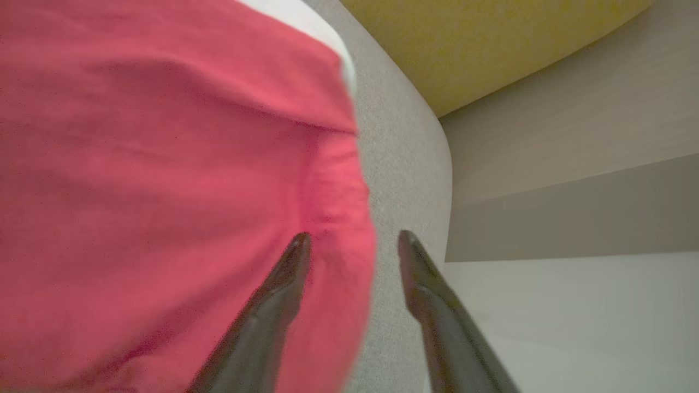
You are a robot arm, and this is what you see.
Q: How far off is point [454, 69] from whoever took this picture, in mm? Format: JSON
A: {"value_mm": 386}
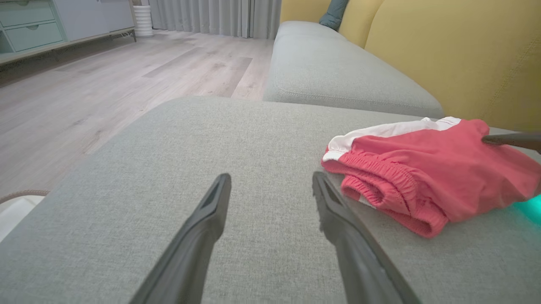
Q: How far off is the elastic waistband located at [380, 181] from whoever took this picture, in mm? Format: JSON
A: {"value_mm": 194}
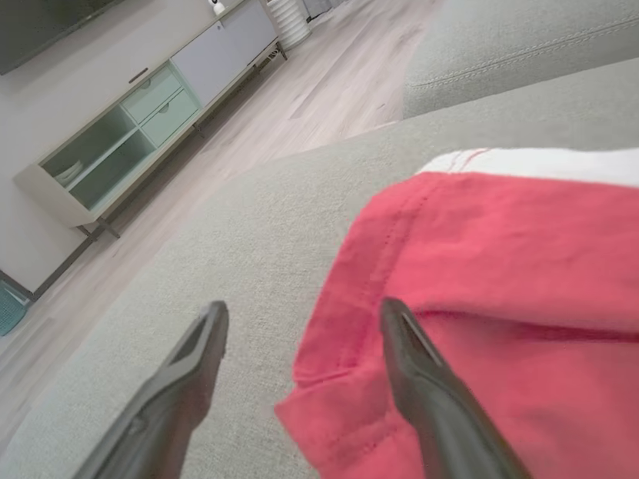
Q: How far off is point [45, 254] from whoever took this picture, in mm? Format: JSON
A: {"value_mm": 1950}
